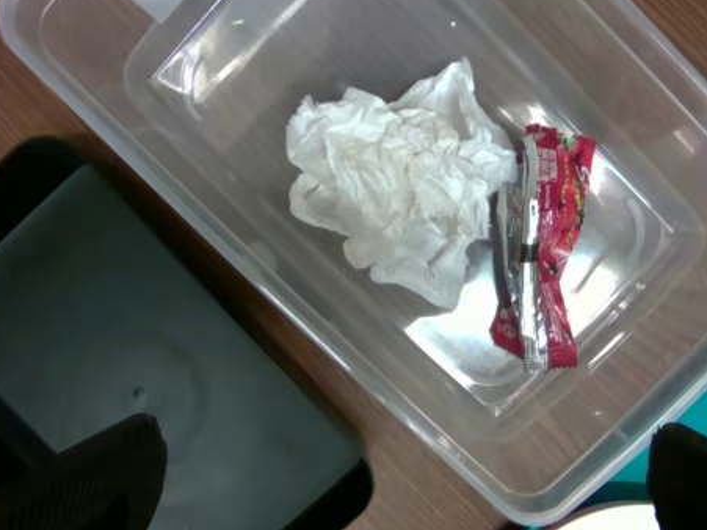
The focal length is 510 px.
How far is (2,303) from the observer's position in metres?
0.336

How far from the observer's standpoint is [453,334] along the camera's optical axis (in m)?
0.311

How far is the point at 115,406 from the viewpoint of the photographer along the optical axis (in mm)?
336

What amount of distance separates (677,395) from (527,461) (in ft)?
0.445

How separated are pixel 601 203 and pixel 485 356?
0.118 metres

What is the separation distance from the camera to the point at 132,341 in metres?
0.331

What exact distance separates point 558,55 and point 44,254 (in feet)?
1.082

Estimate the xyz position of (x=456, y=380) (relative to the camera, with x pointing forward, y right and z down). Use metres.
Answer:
(0.314, 0.065, 0.072)

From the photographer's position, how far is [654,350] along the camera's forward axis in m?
0.302

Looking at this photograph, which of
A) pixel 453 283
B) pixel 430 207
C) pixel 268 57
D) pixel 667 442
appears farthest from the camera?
pixel 268 57

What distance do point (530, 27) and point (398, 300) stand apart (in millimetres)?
178

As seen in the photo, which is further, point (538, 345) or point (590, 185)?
point (590, 185)

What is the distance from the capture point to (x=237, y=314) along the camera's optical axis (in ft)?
1.067

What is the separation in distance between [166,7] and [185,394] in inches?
8.78

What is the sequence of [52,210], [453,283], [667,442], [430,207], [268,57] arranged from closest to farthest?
[667,442] → [430,207] → [453,283] → [268,57] → [52,210]

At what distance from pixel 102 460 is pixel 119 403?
282 millimetres

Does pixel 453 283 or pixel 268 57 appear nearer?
pixel 453 283

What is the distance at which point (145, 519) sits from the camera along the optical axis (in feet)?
0.312

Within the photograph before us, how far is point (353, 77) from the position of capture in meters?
0.303

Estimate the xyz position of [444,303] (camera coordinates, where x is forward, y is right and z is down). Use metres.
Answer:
(0.291, 0.053, 0.022)

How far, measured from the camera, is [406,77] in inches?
11.79

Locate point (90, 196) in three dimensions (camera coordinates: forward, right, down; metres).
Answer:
(0.323, -0.157, -0.041)
